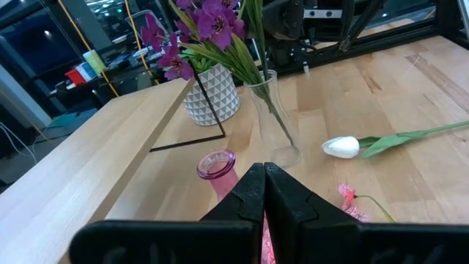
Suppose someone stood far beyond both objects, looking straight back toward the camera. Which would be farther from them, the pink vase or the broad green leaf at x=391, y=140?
the pink vase

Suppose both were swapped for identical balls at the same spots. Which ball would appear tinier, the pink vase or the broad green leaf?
the broad green leaf

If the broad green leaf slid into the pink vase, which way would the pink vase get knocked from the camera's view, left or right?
left

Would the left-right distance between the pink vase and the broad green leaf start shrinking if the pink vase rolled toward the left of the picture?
no

